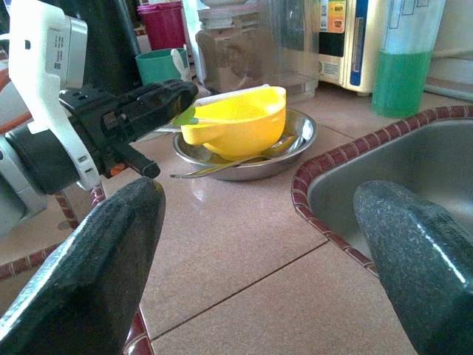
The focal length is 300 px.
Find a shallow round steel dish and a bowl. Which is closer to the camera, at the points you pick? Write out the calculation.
Shallow round steel dish: at (299, 125), depth ≈ 34.0 cm
Bowl: at (244, 136), depth ≈ 29.0 cm
Depths: 29.0 < 34.0
Answer: bowl
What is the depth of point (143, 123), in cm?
22.2
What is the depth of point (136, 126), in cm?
21.8
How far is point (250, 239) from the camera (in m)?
0.24
